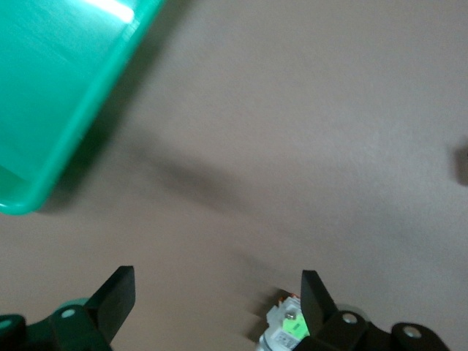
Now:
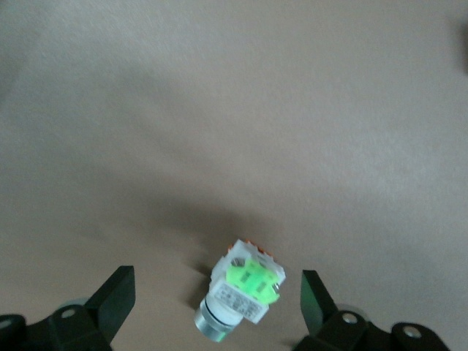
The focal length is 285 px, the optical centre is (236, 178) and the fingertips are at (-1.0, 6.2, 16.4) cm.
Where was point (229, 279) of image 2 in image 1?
[285, 328]
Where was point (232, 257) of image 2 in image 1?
[286, 311]
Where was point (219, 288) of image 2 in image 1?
[277, 334]
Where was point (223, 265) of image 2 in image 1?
[278, 315]
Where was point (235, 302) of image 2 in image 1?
[288, 343]
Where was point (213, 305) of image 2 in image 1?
[272, 344]
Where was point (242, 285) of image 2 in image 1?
[293, 331]
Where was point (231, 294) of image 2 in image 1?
[286, 338]
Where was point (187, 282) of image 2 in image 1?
[246, 321]
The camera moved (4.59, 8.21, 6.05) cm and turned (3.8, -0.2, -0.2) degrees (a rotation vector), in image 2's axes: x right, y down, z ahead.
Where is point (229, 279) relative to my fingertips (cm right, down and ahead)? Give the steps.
Same point in image 1: (285, 328)
Lens distortion: small
With the camera's turn undone = (285, 328) rotated by (-3.8, 0.2, 0.2) degrees = (287, 353)
Disparity in y = 353 - 279 = 74 px
Pixels from centre = 353 - 178 = 175 px
Depth = (focal length * move down - pixels from centre * move ahead) / disparity = (285 * 8.21 - 175 * 6.05) / 74 = (2339.85 - 1058.75) / 74 = 1281.1 / 74 = 17.3 cm
Right of the camera = (x - centre x) * depth / focal length = (229 - 236) * 17.3 / 285 = -0.4 cm
Down from the camera = (y - centre y) * depth / focal length = (279 - 178) * 17.3 / 285 = 6.1 cm
From the fingertips = (right, down, depth) - fingertips = (-0.4, 6.1, 17.3) - (-1.0, 6.2, 16.4) = (0.6, -0.1, 0.9) cm
Between the fingers? maybe
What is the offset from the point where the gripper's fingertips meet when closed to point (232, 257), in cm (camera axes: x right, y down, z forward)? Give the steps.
Same point in image 1: (286, 311)
Lens distortion: small
With the camera's turn undone = (286, 311) rotated by (-3.8, 0.2, 0.2) degrees = (288, 335)
Disparity in y = 335 - 257 = 78 px
Pixels from centre = 335 - 178 = 157 px
Depth = (focal length * move down - pixels from centre * move ahead) / disparity = (285 * 8.21 - 157 * 6.05) / 78 = (2339.85 - 949.85) / 78 = 1390 / 78 = 17.8 cm
Right of the camera = (x - centre x) * depth / focal length = (232 - 236) * 17.8 / 285 = -0.2 cm
Down from the camera = (y - centre y) * depth / focal length = (257 - 178) * 17.8 / 285 = 4.9 cm
From the fingertips = (right, down, depth) - fingertips = (-0.2, 4.9, 17.8) - (-1.0, 6.2, 16.4) = (0.8, -1.3, 1.4) cm
Between the fingers? maybe
